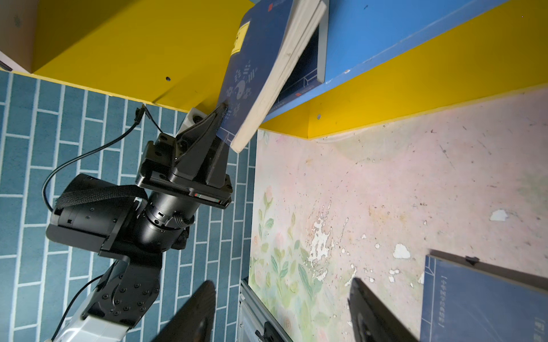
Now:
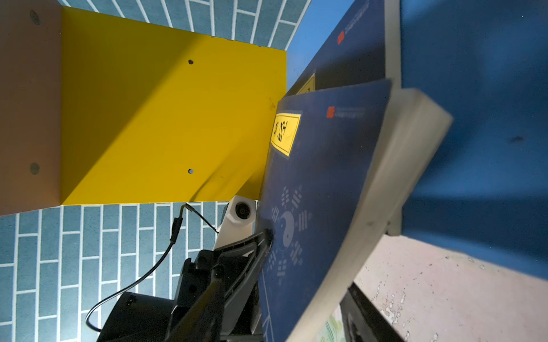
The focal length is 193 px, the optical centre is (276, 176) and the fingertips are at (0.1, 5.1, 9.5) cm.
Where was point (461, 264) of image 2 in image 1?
[363, 163]
